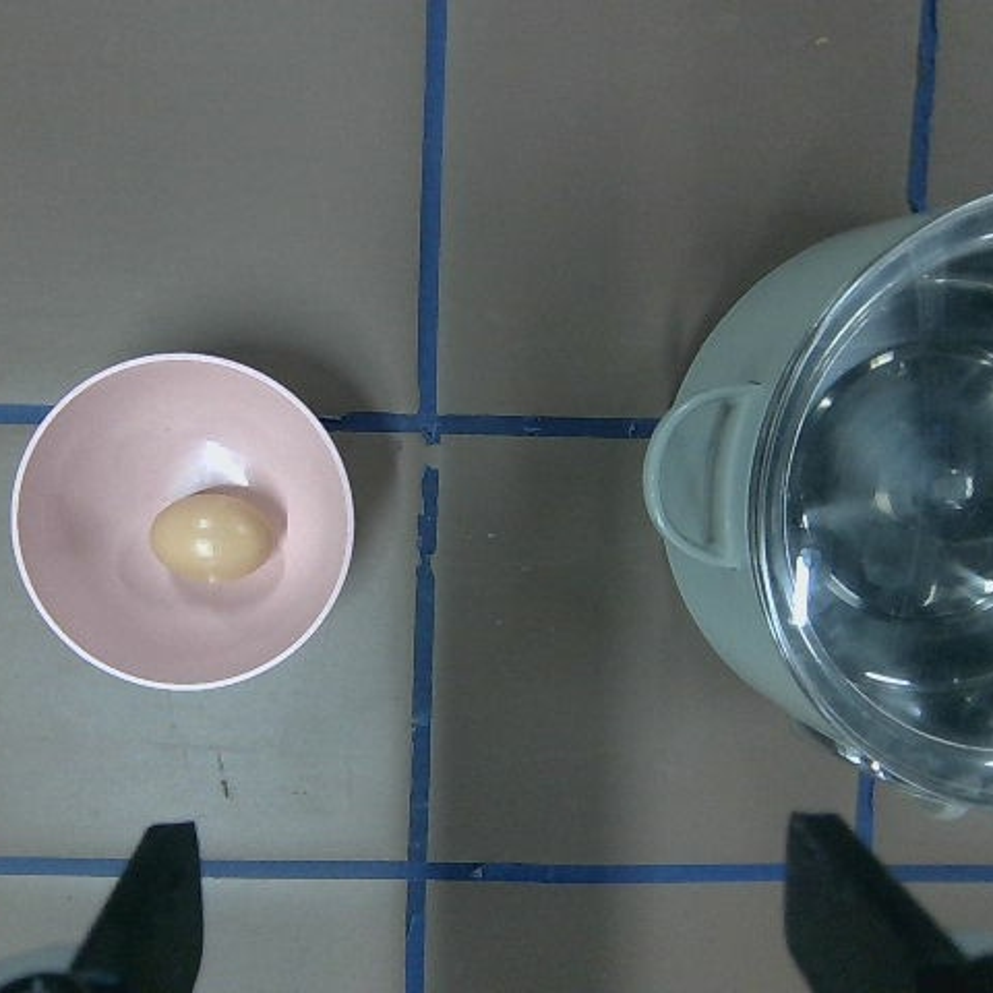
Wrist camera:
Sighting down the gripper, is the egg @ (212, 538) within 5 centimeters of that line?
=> no
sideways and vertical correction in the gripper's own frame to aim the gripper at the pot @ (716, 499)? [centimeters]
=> right 10.6 / up 3.3
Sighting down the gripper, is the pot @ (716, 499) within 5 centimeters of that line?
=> no
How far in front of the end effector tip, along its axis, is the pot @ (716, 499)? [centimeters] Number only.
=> 22.3
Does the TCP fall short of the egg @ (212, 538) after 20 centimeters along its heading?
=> yes
